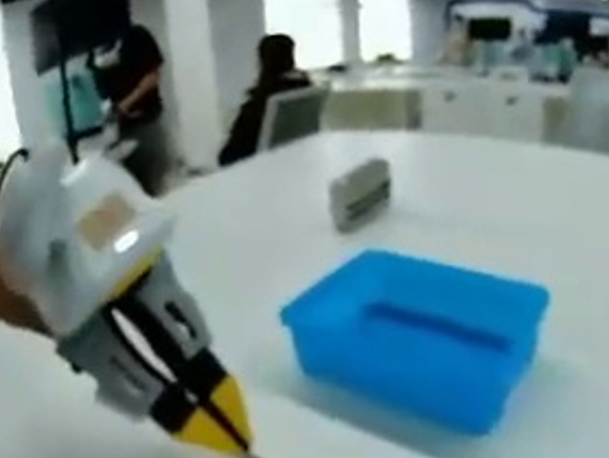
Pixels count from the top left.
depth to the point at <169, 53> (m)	4.15
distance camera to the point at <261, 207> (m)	0.76
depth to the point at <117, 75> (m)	2.26
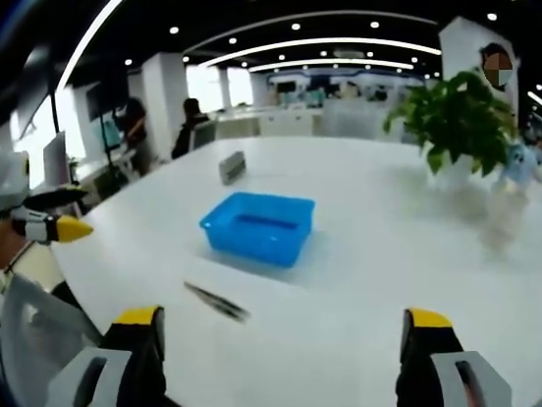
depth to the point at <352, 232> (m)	0.35
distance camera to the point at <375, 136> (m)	1.47
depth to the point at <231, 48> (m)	4.09
